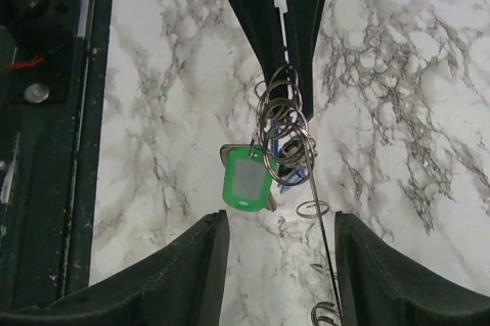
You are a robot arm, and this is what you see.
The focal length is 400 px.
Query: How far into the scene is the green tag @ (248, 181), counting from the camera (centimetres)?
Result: Estimated at 17.4 centimetres.
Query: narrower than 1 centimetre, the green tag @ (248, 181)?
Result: no
